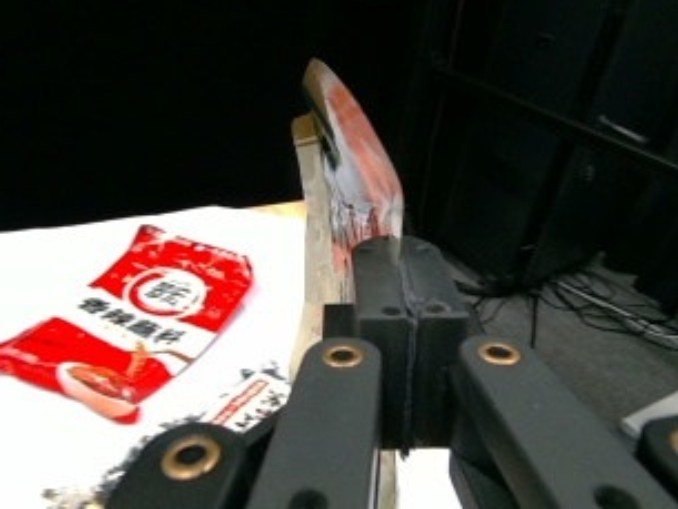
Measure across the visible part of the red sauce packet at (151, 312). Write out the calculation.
Real span: about 21.3 cm
Opposite edges: (52, 389), (232, 251)
Span in the image = sqrt((232 - 52)^2 + (389 - 251)^2) = 227 px
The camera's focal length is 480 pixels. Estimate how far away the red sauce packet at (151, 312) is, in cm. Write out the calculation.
Distance = focal length * real span / span in the image = 480 * 21.3 / 227 = 45.0 cm
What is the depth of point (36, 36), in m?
1.04
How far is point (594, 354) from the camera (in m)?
1.60
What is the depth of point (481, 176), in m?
1.64
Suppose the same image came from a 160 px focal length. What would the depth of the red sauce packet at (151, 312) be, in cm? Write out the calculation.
Distance = focal length * real span / span in the image = 160 * 21.3 / 227 = 15.0 cm
